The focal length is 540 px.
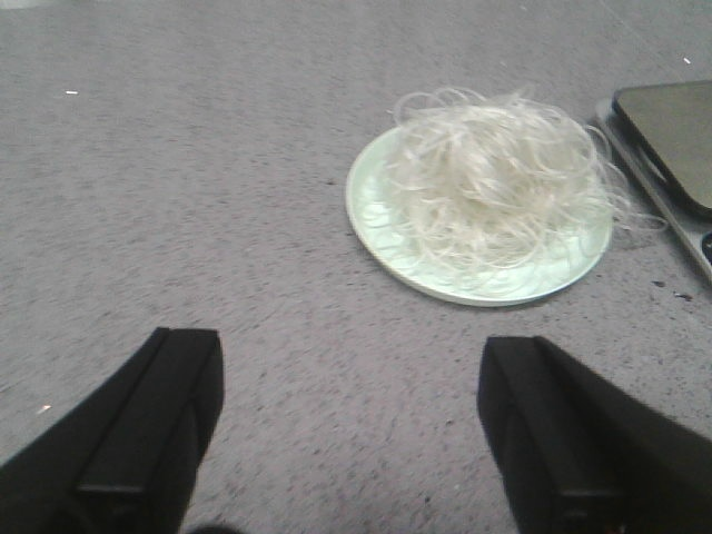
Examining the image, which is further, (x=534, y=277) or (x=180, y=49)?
(x=180, y=49)

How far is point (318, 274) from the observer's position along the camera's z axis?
364 mm

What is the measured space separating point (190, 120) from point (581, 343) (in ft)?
1.158

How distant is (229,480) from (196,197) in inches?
8.29

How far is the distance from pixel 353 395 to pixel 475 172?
5.71 inches

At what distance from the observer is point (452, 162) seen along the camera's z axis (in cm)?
31.2

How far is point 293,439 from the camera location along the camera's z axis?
11.52 inches

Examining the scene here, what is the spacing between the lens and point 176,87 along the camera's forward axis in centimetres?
50.5

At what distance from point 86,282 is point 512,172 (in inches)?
11.00

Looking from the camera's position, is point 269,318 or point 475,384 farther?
point 269,318

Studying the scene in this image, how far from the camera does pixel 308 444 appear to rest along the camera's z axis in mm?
292

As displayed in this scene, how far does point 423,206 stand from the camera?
327 mm

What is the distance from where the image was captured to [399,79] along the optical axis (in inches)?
20.32

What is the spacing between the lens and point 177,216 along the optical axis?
1.306 feet

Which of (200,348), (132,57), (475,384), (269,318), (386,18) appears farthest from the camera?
(386,18)

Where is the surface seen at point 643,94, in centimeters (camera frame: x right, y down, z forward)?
(22.7, -11.8, 43.7)

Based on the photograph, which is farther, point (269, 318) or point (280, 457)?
point (269, 318)

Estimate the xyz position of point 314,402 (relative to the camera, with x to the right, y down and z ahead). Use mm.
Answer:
(-24, 90, 307)

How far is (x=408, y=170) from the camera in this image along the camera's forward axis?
1.074 ft

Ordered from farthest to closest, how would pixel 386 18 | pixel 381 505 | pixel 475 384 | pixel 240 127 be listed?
pixel 386 18 > pixel 240 127 > pixel 475 384 > pixel 381 505

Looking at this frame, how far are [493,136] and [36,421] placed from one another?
301 mm

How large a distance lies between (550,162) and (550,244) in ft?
0.171

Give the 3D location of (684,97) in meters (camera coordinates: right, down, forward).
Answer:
(0.259, -0.114, 0.434)
